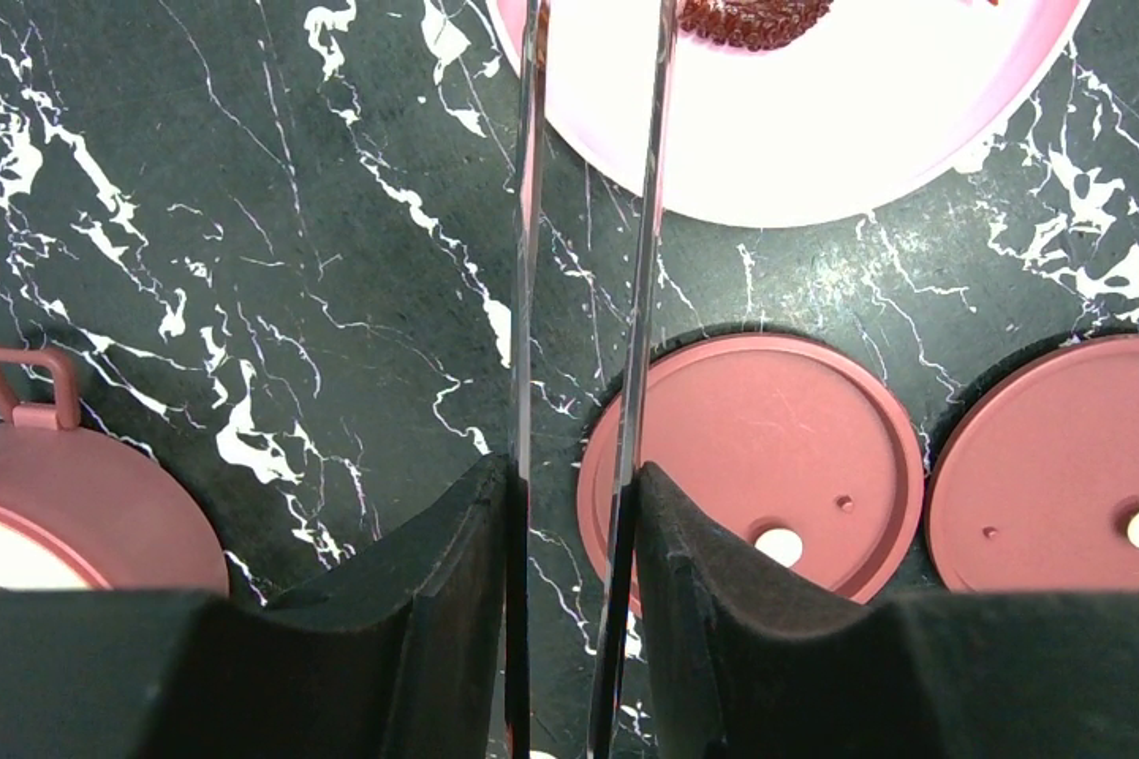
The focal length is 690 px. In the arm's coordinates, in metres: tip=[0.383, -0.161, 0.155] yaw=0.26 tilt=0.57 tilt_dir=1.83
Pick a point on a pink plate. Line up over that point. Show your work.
Pink plate: at (818, 125)
Where the gripper would land: (576, 327)
Offset right in the image ≈ 0.088 m
Offset up in the image ≈ 0.077 m
Image right, in the arm's axes = (cos(yaw), sin(yaw)) = (cos(0.26), sin(0.26)) = (0.966, 0.257)
Image up, in the arm's axes = (-sin(yaw), cos(yaw)) = (-0.257, 0.966)
Move = offset right × image right + offset up × image up = 0.088 × (0.966, 0.257) + 0.077 × (-0.257, 0.966) = (0.065, 0.097) m
Goal = tip + move = (0.383, -0.161) + (0.065, 0.097) = (0.448, -0.064) m
Length of the move = √(0.065² + 0.097²) = 0.117 m
Lined up before the move (within 0.02 m)? 0.117 ≥ 0.02, so no
